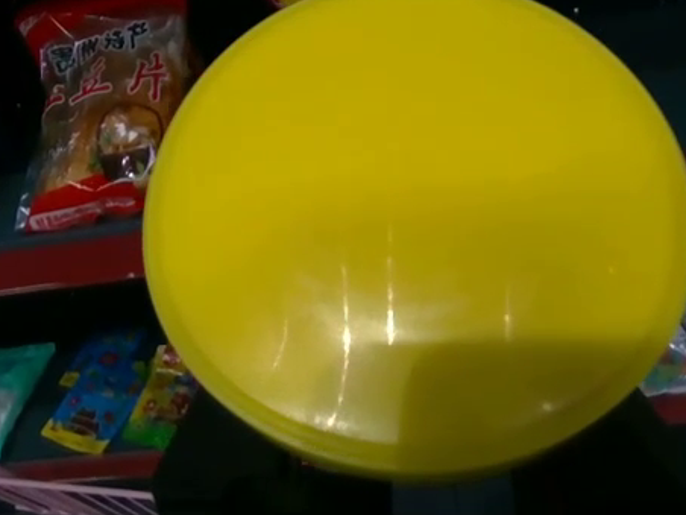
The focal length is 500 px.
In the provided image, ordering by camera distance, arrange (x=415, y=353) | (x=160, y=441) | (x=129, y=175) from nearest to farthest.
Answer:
(x=415, y=353)
(x=129, y=175)
(x=160, y=441)

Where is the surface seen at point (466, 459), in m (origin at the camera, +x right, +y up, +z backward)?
(0.014, -0.022, -0.054)

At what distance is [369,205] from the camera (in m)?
0.063

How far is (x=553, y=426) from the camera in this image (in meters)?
0.054

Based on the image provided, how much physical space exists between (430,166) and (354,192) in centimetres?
1.0

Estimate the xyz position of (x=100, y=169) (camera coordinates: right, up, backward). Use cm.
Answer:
(-22.0, 8.0, -46.0)

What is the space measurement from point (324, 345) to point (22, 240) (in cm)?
51.5

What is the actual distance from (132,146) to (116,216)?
6.7 cm

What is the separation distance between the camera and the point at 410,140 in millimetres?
66

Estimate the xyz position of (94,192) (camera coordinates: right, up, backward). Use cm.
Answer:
(-22.6, 5.9, -46.2)

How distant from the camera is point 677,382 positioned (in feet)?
2.157

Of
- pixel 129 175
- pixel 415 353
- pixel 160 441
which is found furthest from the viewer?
pixel 160 441

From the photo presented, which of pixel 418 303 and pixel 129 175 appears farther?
pixel 129 175

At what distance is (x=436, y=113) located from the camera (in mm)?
67

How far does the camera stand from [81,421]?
0.805m

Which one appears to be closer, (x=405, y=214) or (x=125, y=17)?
(x=405, y=214)

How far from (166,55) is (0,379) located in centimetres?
78.3

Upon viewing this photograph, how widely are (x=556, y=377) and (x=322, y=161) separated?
0.129 feet

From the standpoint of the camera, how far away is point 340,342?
0.194 feet

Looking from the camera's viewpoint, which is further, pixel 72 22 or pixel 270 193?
pixel 72 22

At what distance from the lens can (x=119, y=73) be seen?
0.477 m

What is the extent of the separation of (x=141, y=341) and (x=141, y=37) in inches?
22.00

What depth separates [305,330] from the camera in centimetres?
6.0
